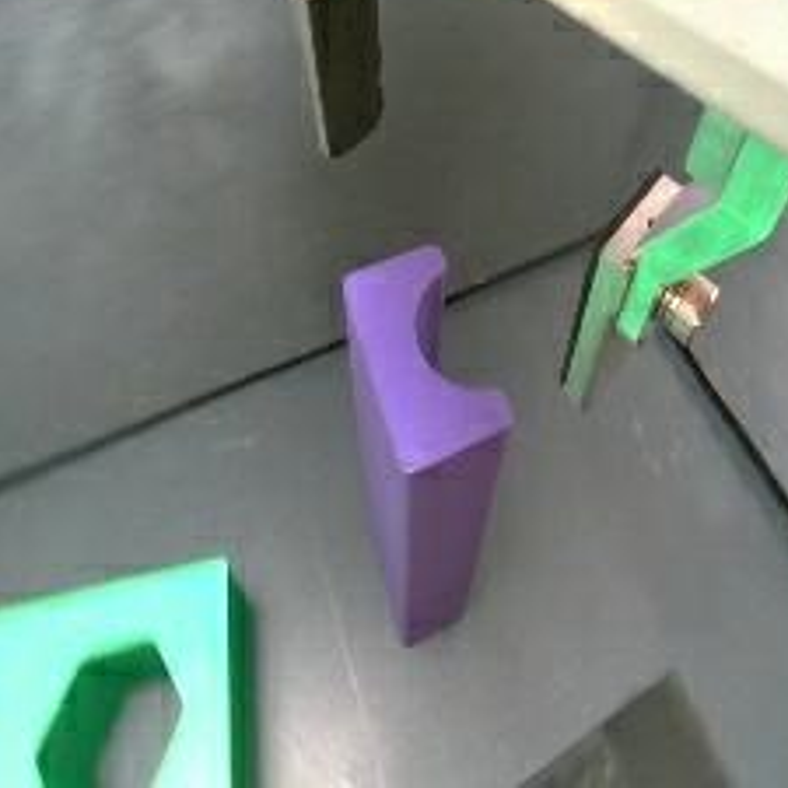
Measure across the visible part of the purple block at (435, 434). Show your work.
Real size ≈ 14.7 cm
Opposite edges: (415, 251), (455, 617)
Size in the image = √((455 - 415)² + (617 - 251)²) = 368 px
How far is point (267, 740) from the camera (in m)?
0.25
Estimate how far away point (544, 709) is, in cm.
26.3
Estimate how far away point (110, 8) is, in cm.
28.2
